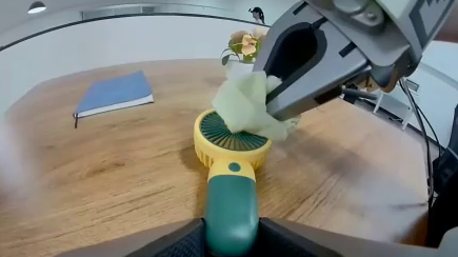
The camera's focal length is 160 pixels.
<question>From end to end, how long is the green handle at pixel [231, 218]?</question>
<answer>around 53 mm</answer>
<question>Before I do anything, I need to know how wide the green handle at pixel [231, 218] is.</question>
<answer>around 34 mm</answer>
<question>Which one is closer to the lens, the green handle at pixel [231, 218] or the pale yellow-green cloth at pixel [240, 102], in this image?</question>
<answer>the green handle</answer>
